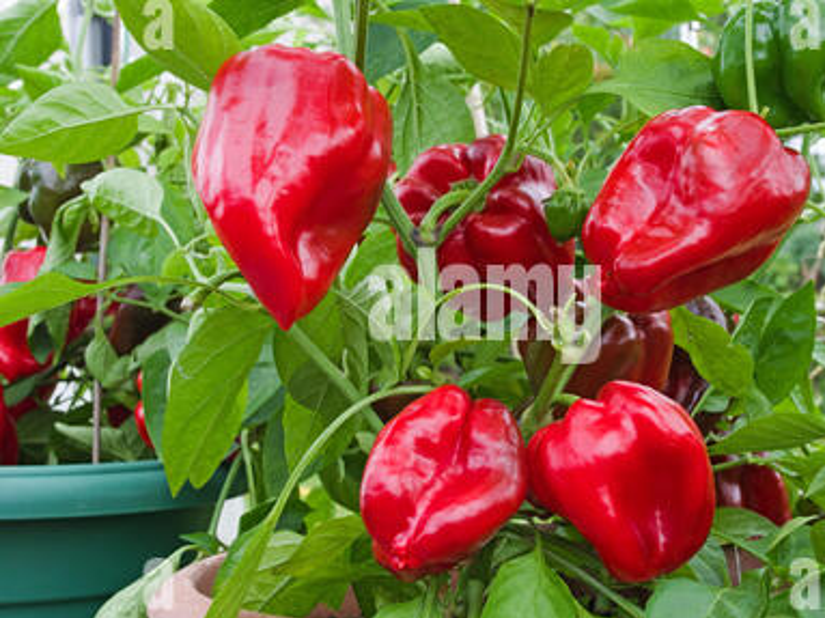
Seen from the camera, the terracotta pot at pixel [199, 599] lies at a depth of 0.675 metres.
Looking through the camera, the ripe red pepper at pixel [291, 169] is about 0.554 metres away.
Looking at the point at [93, 485] and the point at [645, 95], the camera sits closer to the point at [645, 95].
In the depth comparison of the point at [222, 362] and the point at [754, 184], the closer one is the point at [754, 184].
The real-world distance between the ripe red pepper at pixel [291, 169] and the terracotta pot at pixel [199, 599] is approximately 0.220 metres.
